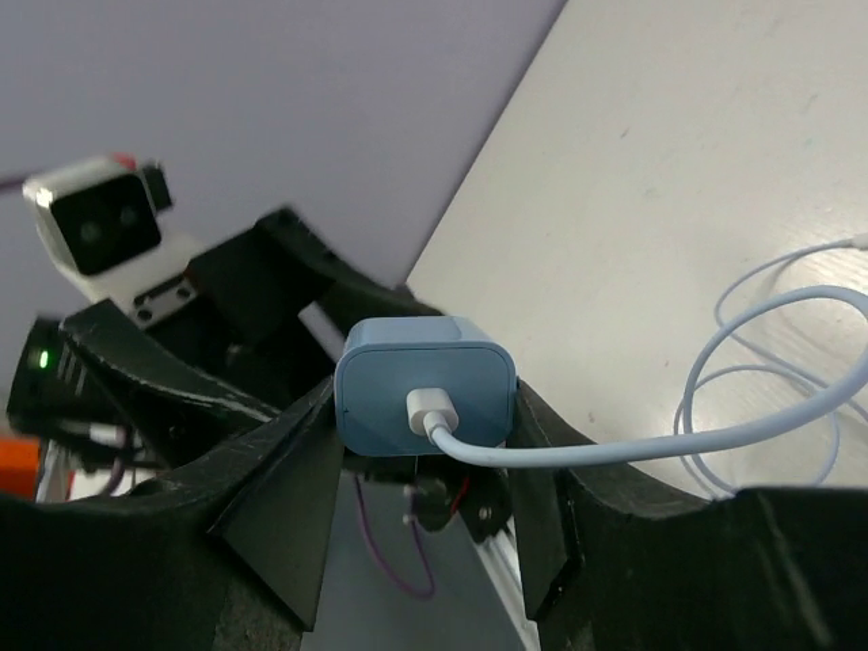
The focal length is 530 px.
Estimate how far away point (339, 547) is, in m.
0.756
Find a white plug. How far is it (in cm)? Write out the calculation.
Pixel: (429, 406)
Edges: (408, 415), (453, 405)
Apparent span = √((453 − 408)² + (415 − 405)²) = 46 px
True span ≈ 1.0 cm
Distance = focal length × true span ÷ apparent span = 530 × 1.0 ÷ 46 = 11.5 cm
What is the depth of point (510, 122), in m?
0.687
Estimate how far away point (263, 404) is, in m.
0.191
